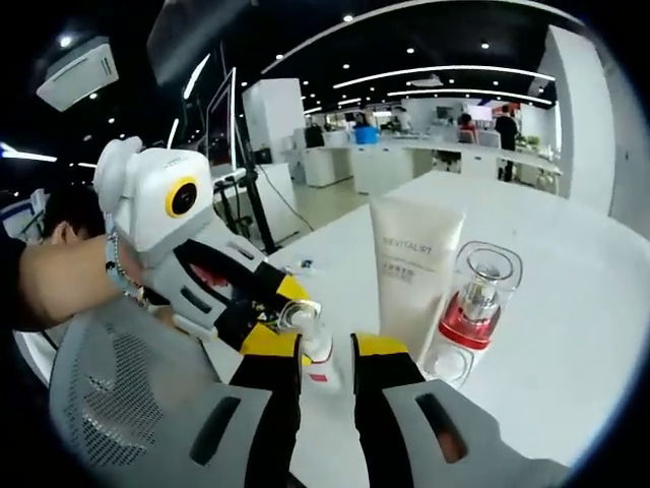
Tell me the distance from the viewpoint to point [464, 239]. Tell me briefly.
The depth of point [464, 239] is 40 centimetres.
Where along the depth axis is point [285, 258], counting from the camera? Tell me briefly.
Along the camera's viewing axis, point [285, 258] is 44 centimetres out.
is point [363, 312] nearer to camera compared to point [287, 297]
No
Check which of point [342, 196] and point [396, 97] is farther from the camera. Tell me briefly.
From the camera's viewpoint, the farther of point [342, 196] and point [396, 97] is point [396, 97].
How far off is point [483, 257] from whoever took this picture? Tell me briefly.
From where the picture was taken, point [483, 257] is about 9 centimetres away.
